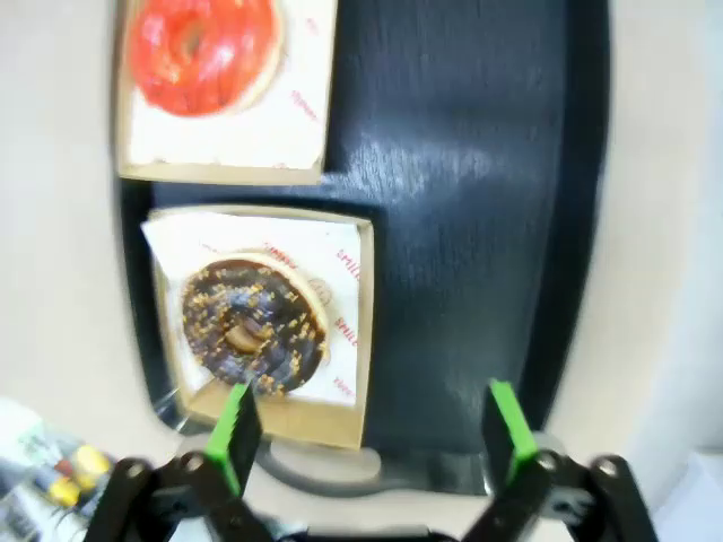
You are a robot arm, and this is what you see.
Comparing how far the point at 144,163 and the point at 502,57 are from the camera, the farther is the point at 144,163.
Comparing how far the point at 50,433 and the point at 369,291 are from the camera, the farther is the point at 50,433.
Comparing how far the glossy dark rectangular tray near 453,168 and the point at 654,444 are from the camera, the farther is the point at 654,444.
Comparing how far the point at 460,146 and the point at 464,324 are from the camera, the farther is the point at 464,324.
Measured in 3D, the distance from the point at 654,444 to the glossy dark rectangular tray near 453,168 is 1379 mm.
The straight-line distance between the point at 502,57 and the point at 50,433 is 973 mm.
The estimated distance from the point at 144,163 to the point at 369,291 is 160 mm.
